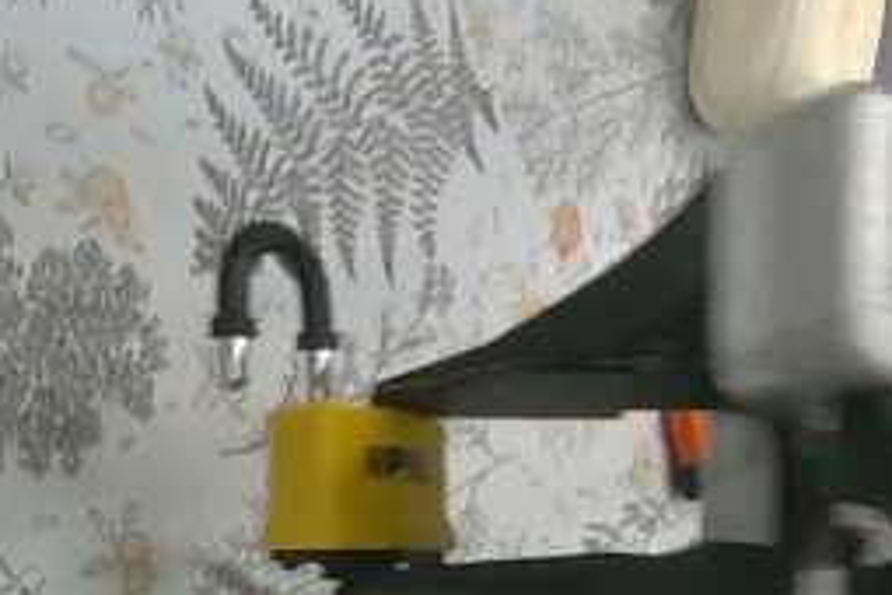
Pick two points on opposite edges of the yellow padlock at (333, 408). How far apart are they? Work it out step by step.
Physical size ≈ 7.9 cm
Endpoints: (290, 229), (368, 552)
Size in the image = √((368 − 290)² + (552 − 229)²) = 332 px
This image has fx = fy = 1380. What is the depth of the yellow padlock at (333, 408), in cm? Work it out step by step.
Depth = focal length × physical size ÷ size in the image = 1380 × 7.9 ÷ 332 = 32.8 cm
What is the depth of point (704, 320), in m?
0.256
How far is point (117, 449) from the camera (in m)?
0.364
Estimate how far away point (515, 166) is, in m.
0.503
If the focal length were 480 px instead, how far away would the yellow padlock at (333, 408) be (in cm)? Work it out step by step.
Depth = focal length × physical size ÷ size in the image = 480 × 7.9 ÷ 332 = 11.4 cm
